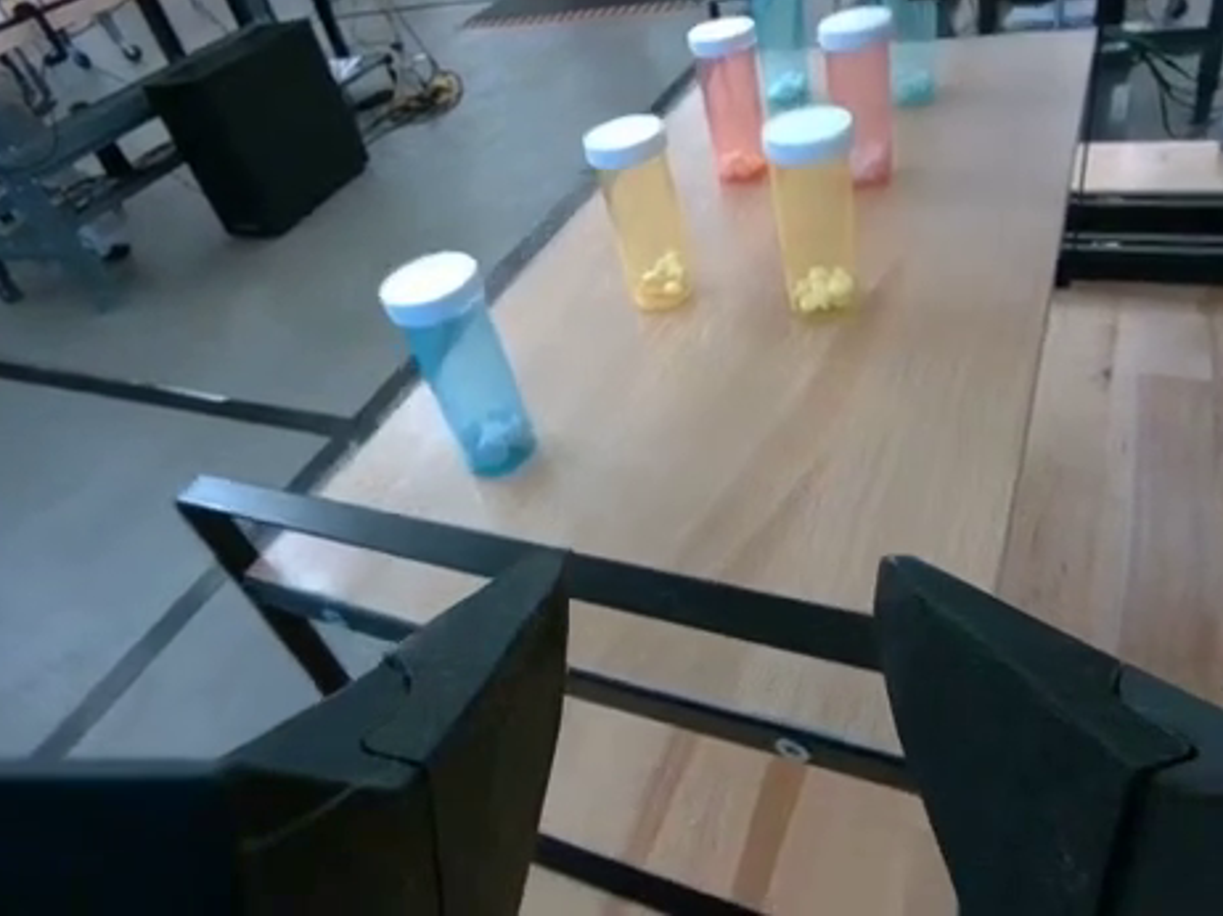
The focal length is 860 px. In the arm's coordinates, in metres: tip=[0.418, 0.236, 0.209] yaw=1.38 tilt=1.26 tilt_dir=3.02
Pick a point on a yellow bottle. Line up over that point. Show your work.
Yellow bottle: at (803, 136)
Spot straight below the gripper: (806, 859)
Offset right in the image ≈ 0.030 m
Offset up in the image ≈ 0.169 m
Image right, in the arm's axes = (cos(yaw), sin(yaw)) = (cos(1.38), sin(1.38)) = (0.190, 0.982)
Image up, in the arm's axes = (-sin(yaw), cos(yaw)) = (-0.982, 0.190)
Move = offset right × image right + offset up × image up = 0.030 × (0.190, 0.982) + 0.169 × (-0.982, 0.190) = (-0.160, 0.062) m
Target = tip + move = (0.418, 0.236) + (-0.160, 0.062) = (0.258, 0.298) m
Length of the move = √((-0.160)² + 0.062²) = 0.172 m
Lined up before moving (within 0.02 m)? 0.172 ≥ 0.02, so no
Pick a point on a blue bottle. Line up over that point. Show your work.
Blue bottle: at (787, 86)
Spot straight below the gripper: (806, 859)
Offset right in the image ≈ 0.041 m, ignoring height (the point only appears left of the landing spot because of the viewpoint)
Offset up in the image ≈ 0.350 m
Image right, in the arm's axes = (cos(yaw), sin(yaw)) = (cos(1.38), sin(1.38)) = (0.190, 0.982)
Image up, in the arm's axes = (-sin(yaw), cos(yaw)) = (-0.982, 0.190)
Move = offset right × image right + offset up × image up = 0.041 × (0.190, 0.982) + 0.350 × (-0.982, 0.190) = (-0.336, 0.107) m
Target = tip + move = (0.418, 0.236) + (-0.336, 0.107) = (0.082, 0.343) m
Length of the move = √((-0.336)² + 0.107²) = 0.353 m
Lined up before moving (within 0.02 m)? 0.353 ≥ 0.02, so no
